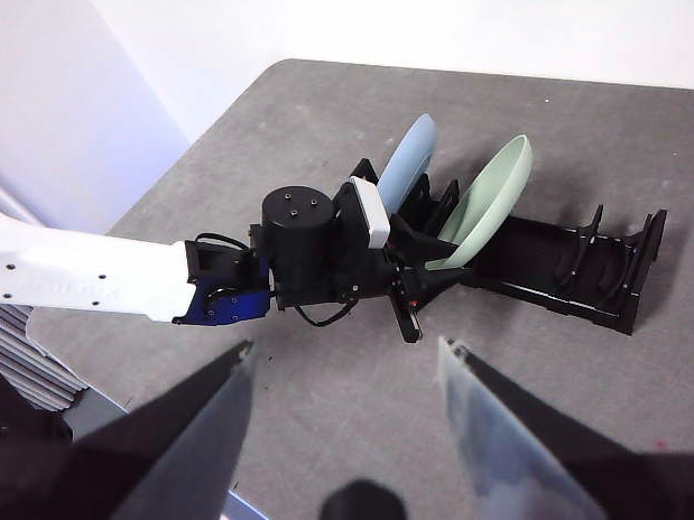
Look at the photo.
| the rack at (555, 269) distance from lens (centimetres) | 61.5 |
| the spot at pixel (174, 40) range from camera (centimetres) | 131.4 |
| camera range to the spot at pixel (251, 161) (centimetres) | 95.9 |
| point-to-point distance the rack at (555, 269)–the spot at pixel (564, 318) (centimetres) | 6.5 |
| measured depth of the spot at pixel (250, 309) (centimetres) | 48.3 |
